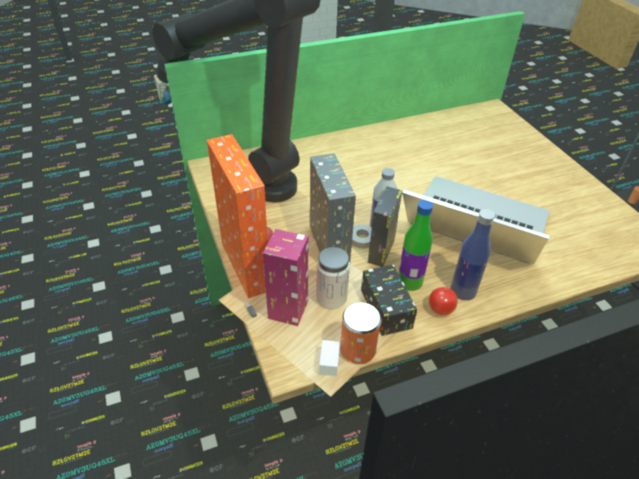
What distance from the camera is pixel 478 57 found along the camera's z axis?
1.71 m

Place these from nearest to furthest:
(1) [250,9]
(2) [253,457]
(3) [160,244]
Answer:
(1) [250,9], (2) [253,457], (3) [160,244]

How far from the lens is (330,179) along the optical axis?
3.804 ft

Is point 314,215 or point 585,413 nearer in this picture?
point 585,413

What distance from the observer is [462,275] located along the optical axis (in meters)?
1.16

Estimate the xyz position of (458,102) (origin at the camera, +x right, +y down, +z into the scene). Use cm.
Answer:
(46.3, -45.8, 179.8)

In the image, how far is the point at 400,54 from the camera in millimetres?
1590

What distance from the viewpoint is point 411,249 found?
1.13 metres

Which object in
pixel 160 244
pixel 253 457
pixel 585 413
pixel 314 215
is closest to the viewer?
pixel 585 413

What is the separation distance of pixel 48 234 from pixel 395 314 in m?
1.77

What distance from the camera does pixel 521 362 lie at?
0.41 metres

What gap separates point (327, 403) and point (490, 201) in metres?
0.82

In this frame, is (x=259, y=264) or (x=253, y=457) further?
(x=253, y=457)

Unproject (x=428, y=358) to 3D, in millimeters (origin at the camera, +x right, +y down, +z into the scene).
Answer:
(379, 412, 1869)

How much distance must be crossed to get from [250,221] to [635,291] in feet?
5.75

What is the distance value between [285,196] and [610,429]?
964 millimetres

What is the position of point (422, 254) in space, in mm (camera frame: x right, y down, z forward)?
(217, 31, 1138)

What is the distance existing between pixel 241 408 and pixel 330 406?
0.28 m

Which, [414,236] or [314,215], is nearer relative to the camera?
[414,236]

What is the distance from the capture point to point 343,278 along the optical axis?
3.644 feet

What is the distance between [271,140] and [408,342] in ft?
1.91

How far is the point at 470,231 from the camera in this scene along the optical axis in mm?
1247

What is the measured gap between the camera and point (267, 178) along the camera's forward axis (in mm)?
1380
